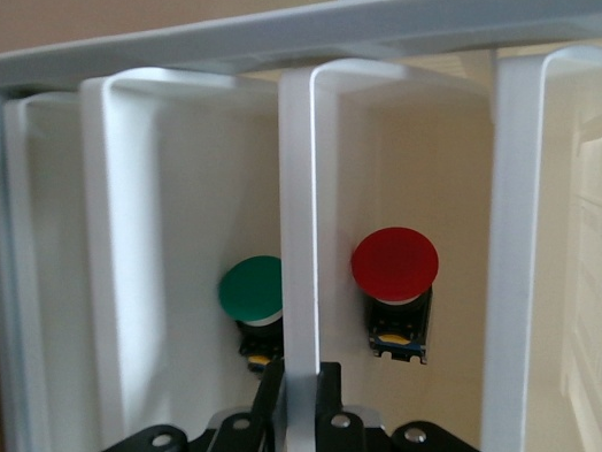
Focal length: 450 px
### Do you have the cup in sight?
Nope.

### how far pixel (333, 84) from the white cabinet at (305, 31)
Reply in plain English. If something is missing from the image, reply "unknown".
My estimate is 2.4 centimeters.

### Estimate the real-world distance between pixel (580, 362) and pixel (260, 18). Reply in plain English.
I'd say 39.1 centimeters.

